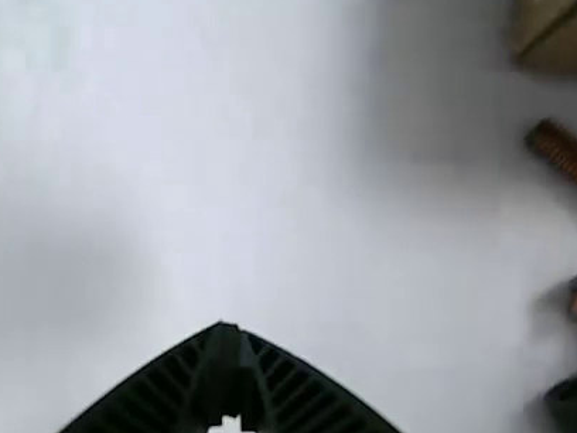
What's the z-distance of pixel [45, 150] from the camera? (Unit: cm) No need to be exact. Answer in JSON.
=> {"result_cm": 19}
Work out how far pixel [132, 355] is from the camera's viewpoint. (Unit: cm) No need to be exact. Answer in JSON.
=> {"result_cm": 18}
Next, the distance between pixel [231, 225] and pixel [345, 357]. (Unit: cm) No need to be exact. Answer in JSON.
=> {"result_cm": 5}
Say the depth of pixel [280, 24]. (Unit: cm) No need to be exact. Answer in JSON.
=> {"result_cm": 20}
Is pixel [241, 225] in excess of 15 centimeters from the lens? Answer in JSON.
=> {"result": true}
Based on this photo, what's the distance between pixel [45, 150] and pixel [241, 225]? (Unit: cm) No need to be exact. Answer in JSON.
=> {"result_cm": 6}
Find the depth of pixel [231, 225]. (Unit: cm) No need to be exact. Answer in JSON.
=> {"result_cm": 19}
